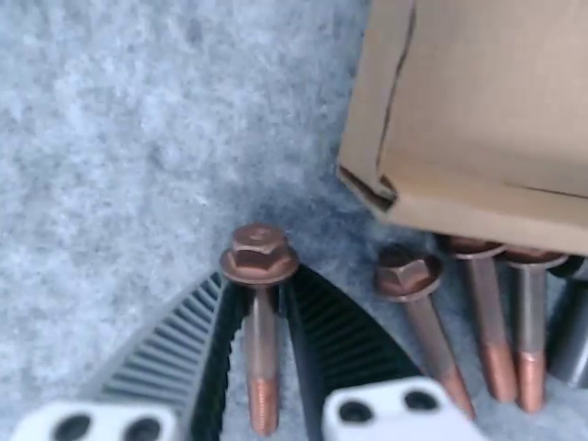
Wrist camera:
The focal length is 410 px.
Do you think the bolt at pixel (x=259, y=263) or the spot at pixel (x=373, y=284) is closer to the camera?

the bolt at pixel (x=259, y=263)

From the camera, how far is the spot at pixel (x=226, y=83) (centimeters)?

roughly 10.7 cm

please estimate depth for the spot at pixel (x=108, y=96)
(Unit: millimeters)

roughly 105 mm

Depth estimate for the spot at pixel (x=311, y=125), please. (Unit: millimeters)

roughly 111 mm

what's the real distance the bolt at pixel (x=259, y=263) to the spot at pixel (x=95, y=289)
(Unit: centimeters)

roughly 5.1 cm

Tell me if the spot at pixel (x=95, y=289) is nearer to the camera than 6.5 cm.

no

